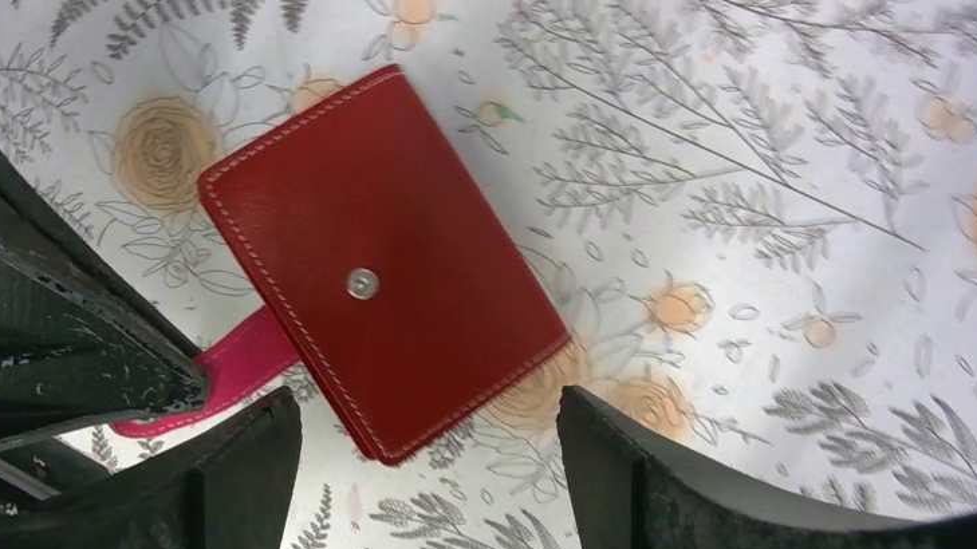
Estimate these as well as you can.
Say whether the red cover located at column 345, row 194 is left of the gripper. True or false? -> true
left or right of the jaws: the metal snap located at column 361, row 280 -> Left for the metal snap located at column 361, row 280.
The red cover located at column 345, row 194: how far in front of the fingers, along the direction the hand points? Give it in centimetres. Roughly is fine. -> The red cover located at column 345, row 194: 6 centimetres.
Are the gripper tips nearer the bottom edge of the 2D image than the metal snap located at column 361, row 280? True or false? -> True.
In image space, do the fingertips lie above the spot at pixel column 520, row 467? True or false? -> True.
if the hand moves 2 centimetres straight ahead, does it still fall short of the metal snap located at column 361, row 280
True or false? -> true
